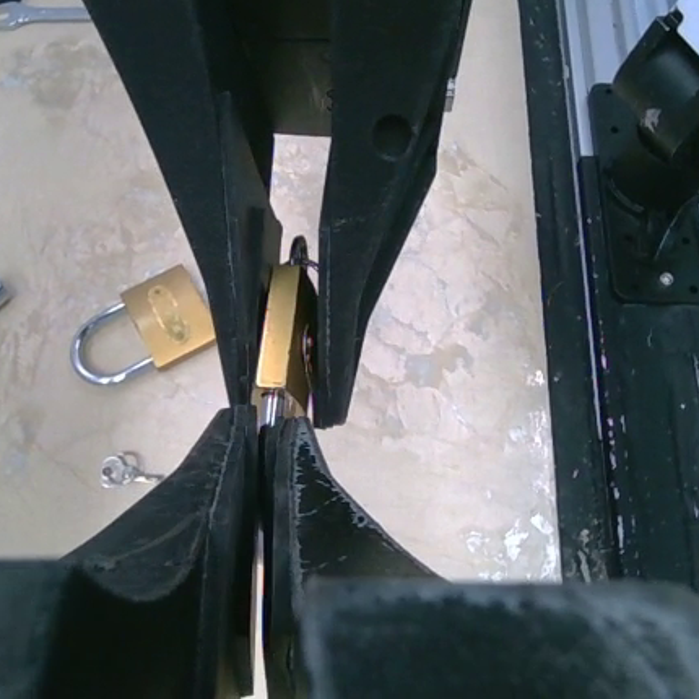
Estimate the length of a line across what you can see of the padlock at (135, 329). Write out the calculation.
Physical span ≈ 5.7 cm
Edge pixels: (120, 298), (155, 368)
Span in the image = √((155 - 120)² + (368 - 298)²) = 78 px
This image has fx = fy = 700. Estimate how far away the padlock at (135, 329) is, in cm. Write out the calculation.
Depth = focal length · physical span / span in the image = 700 · 5.7 / 78 = 51.2 cm
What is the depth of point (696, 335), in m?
0.483
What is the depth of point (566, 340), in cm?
49.4
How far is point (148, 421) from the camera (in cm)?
47.7
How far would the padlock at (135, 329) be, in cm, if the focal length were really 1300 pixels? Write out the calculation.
Depth = focal length · physical span / span in the image = 1300 · 5.7 / 78 = 95.0 cm
